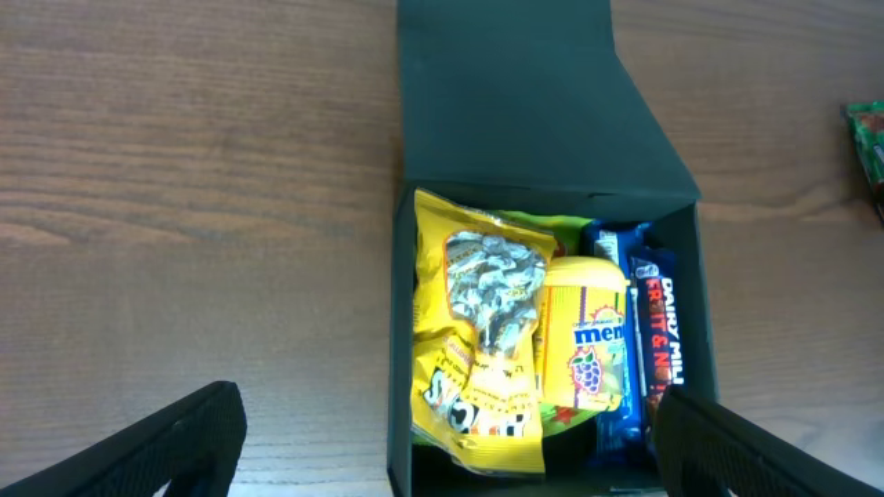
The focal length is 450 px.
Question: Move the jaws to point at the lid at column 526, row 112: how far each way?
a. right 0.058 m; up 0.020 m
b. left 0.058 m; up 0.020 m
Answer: a

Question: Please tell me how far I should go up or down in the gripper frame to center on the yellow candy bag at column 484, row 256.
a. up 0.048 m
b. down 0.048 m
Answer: b

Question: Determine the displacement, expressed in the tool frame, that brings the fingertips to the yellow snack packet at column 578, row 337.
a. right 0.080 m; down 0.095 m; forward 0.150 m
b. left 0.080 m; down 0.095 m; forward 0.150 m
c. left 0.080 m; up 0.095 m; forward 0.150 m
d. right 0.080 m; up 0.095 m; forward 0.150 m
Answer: a

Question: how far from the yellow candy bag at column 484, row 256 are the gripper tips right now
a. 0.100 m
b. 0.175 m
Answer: b

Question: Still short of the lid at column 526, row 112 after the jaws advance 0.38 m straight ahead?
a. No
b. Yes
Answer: a

